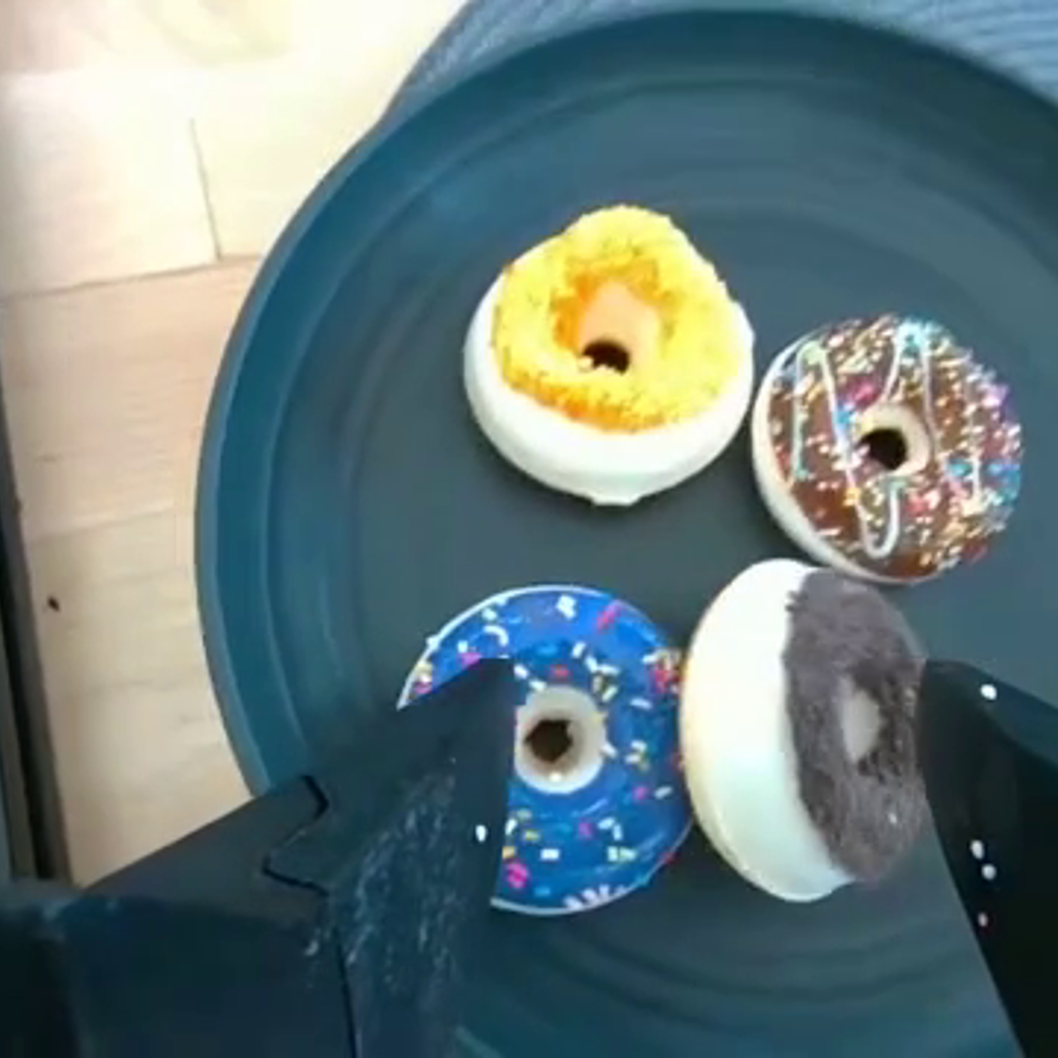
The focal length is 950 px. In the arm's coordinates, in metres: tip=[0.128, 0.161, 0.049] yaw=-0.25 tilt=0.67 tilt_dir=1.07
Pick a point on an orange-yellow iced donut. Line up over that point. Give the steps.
Orange-yellow iced donut: pixel (609, 336)
Going straight down, the gripper lands at: (642, 728)
Gap right in the picture ~ -0.003 m
Gap up in the picture ~ 0.066 m
Picture right, in the arm's axes = (cos(yaw), sin(yaw)) = (cos(-0.25), sin(-0.25)) = (0.969, -0.247)
Picture up, in the arm's axes = (-sin(yaw), cos(yaw)) = (0.247, 0.969)
Move = gap right * picture right + gap up * picture up = -0.003 * (0.969, -0.247) + 0.066 * (0.247, 0.969) = (0.013, 0.065) m
Target = tip + move = (0.128, 0.161) + (0.013, 0.065) = (0.141, 0.226) m
Length of the move = sqrt(0.013**2 + 0.065**2) = 0.066 m
Lined up to begin with (within 0.02 m)? 0.066 >= 0.02, so no
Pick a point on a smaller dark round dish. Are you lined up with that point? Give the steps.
Smaller dark round dish: pixel (362, 442)
Going straight down, the gripper lands at: (642, 728)
Gap right in the picture ~ -0.043 m
Gap up in the picture ~ 0.047 m
Picture right, in the arm's axes = (cos(yaw), sin(yaw)) = (cos(-0.25), sin(-0.25)) = (0.969, -0.247)
Picture up, in the arm's axes = (-sin(yaw), cos(yaw)) = (0.247, 0.969)
Move = gap right * picture right + gap up * picture up = -0.043 * (0.969, -0.247) + 0.047 * (0.247, 0.969) = (-0.030, 0.056) m
Target = tip + move = (0.128, 0.161) + (-0.030, 0.056) = (0.098, 0.217) m
Length of the move = sqrt((-0.030)**2 + 0.056**2) = 0.064 m
Lined up (within 0.02 m)? 0.064 >= 0.02, so no
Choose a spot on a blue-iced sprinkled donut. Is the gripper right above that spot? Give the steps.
Blue-iced sprinkled donut: pixel (551, 733)
Going straight down, the gripper lands at: (642, 728)
Gap right in the picture ~ -0.012 m
Gap up in the picture ~ -0.001 m
Picture right, in the arm's axes = (cos(yaw), sin(yaw)) = (cos(-0.25), sin(-0.25)) = (0.969, -0.247)
Picture up, in the arm's axes = (-sin(yaw), cos(yaw)) = (0.247, 0.969)
Move = gap right * picture right + gap up * picture up = -0.012 * (0.969, -0.247) + (-0.001) * (0.247, 0.969) = (-0.012, 0.002) m
Target = tip + move = (0.128, 0.161) + (-0.012, 0.002) = (0.116, 0.163) m
Length of the move = sqrt((-0.012)**2 + 0.002**2) = 0.012 m
Lined up (within 0.02 m)? 0.012 < 0.02, so yes
